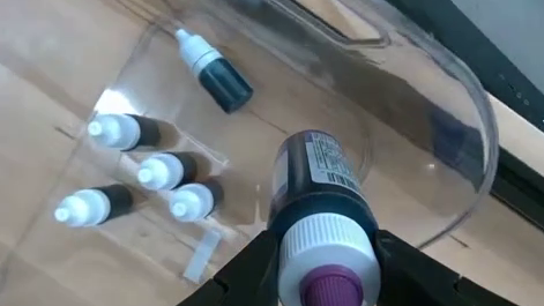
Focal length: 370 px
If pixels are streamed from the bottom row upward, does the small white-capped bottle seen at [123, 132] arrive after the white bottle cap seen at [192, 199]? Answer: Yes.
In standard image coordinates, where y grows downward, which of the small white-capped bottle seen at [123, 132] or the white bottle cap seen at [192, 199] has the larger y value? Answer: The white bottle cap.
